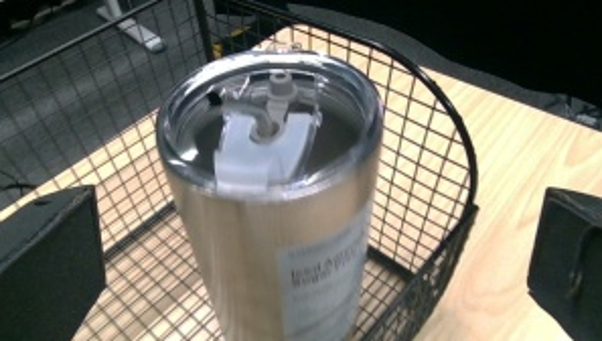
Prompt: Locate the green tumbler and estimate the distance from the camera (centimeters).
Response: I can't find the green tumbler in this picture.

